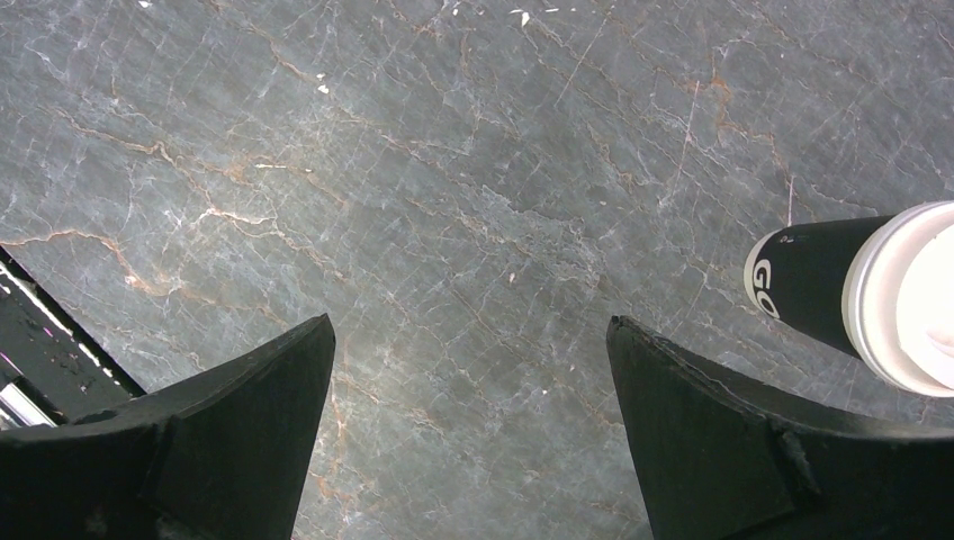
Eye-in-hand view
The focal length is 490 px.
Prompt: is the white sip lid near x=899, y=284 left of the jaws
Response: No

